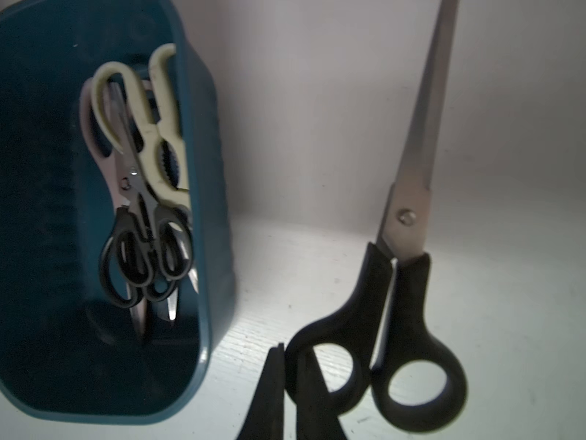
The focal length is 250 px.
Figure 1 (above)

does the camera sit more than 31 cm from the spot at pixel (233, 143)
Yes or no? No.
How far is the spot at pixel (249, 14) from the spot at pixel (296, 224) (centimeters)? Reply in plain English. approx 15.3 cm
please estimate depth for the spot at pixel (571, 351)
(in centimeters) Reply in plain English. It's roughly 16.0 cm from the lens.
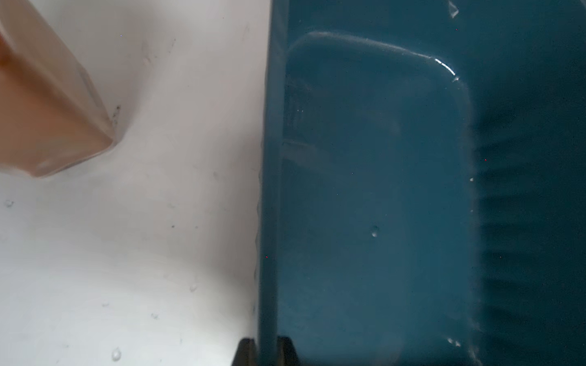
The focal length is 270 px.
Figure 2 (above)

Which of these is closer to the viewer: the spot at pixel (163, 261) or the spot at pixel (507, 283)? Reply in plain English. The spot at pixel (163, 261).
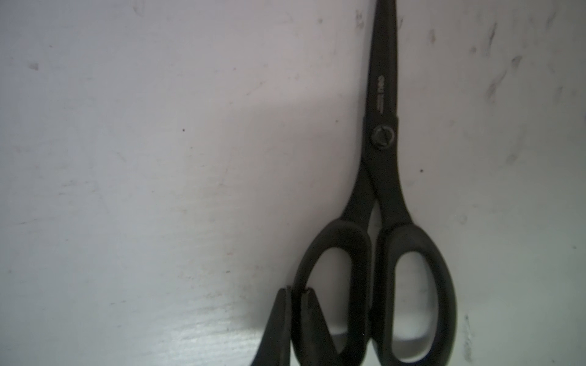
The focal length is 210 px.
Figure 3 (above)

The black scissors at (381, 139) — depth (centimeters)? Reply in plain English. Looks like 8.3 cm.
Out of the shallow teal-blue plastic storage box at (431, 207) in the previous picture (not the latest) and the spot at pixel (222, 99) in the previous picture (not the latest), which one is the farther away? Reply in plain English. The shallow teal-blue plastic storage box at (431, 207) in the previous picture (not the latest), it's more distant.
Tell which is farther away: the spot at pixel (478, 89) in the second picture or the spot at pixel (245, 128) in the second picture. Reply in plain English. The spot at pixel (478, 89) in the second picture is more distant.
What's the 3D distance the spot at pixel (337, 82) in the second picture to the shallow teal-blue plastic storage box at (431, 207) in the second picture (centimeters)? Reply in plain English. Around 9.2 cm.
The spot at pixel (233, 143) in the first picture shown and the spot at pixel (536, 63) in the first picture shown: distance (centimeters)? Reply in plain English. Approximately 20.7 cm.
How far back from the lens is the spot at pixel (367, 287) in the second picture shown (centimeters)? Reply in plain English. It's 16.0 cm away.
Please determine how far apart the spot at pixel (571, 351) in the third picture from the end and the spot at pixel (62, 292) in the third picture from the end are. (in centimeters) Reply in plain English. I'd say 36.3 cm.
